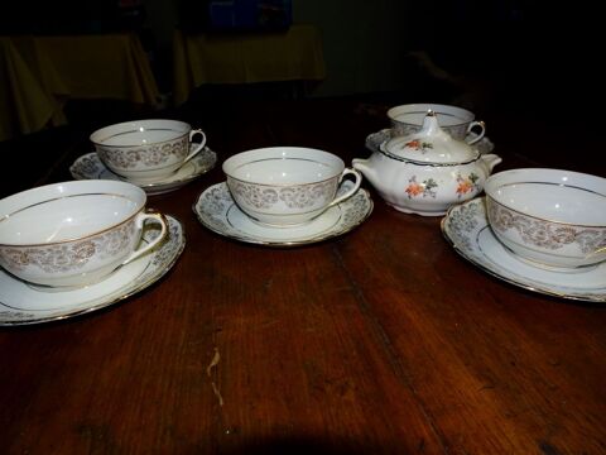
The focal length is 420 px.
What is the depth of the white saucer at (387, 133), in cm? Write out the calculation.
Opposite edges: (365, 140), (493, 142)
Actual size ≈ 15.3 cm
Size in the image = √((493 - 365)² + (142 - 140)²) = 128 px
Distance from the camera = focal length · actual size / size in the image = 420 · 15.3 / 128 = 50.2 cm
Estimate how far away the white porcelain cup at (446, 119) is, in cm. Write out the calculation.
Opposite edges: (387, 116), (484, 125)
Actual size ≈ 11.4 cm
Size in the image = √((484 - 387)² + (125 - 116)²) = 97 px
Distance from the camera = focal length · actual size / size in the image = 420 · 11.4 / 97 = 49.4 cm
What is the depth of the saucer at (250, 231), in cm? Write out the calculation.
Opposite edges: (192, 206), (369, 215)
Actual size ≈ 15.4 cm
Size in the image = √((369 - 192)² + (215 - 206)²) = 177 px
Distance from the camera = focal length · actual size / size in the image = 420 · 15.4 / 177 = 36.5 cm
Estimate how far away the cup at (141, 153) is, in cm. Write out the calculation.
Opposite edges: (90, 140), (206, 140)
Actual size ≈ 12.3 cm
Size in the image = 206 - 90 = 116 px
Distance from the camera = focal length · actual size / size in the image = 420 · 12.3 / 116 = 44.5 cm
